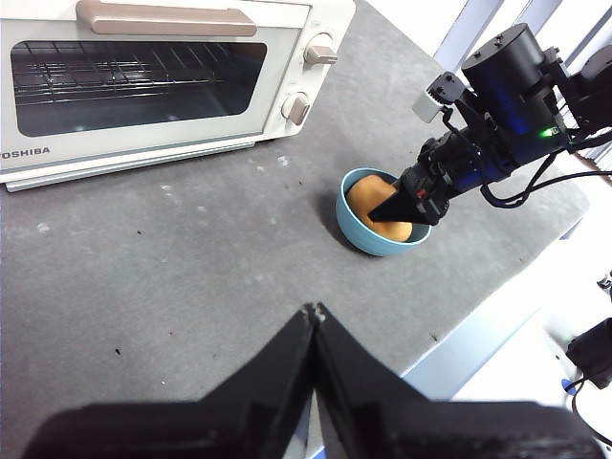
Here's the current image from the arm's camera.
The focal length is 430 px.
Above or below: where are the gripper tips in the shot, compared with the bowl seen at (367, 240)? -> below
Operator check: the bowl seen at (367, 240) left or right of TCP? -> right
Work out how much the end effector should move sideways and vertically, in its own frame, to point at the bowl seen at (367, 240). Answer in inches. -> right 2.4in / down 4.4in
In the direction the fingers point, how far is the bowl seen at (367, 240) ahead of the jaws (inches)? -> 13.8in
